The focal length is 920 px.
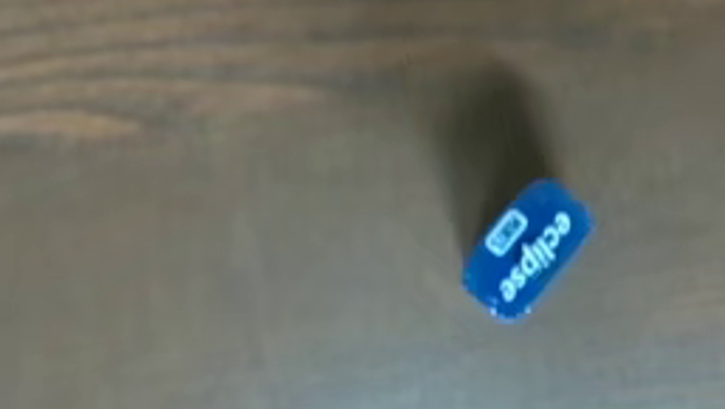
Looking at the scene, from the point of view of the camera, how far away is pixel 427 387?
332mm

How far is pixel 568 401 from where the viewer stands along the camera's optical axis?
325 millimetres

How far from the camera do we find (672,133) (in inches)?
12.90

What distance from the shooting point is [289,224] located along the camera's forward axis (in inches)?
13.59

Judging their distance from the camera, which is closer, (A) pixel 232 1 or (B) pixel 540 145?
(B) pixel 540 145

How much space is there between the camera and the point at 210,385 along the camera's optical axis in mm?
344

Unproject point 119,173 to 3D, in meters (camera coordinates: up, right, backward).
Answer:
(0.013, -0.092, -0.357)

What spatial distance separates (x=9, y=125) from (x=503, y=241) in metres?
0.212

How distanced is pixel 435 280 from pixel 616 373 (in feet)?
0.233

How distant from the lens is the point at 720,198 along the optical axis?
32.3 cm

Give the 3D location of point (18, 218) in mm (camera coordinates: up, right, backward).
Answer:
(-5, -132, -361)

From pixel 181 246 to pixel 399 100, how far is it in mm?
98

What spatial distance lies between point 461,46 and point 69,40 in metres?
0.155

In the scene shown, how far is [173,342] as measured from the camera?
0.347 m

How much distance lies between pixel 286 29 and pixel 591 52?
11.7cm

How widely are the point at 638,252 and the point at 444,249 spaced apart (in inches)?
2.74

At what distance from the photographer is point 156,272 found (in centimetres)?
35.0

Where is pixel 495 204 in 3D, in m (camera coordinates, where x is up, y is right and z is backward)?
(0.000, 0.049, -0.335)

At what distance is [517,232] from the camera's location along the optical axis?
257mm

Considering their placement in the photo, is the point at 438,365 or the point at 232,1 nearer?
the point at 438,365
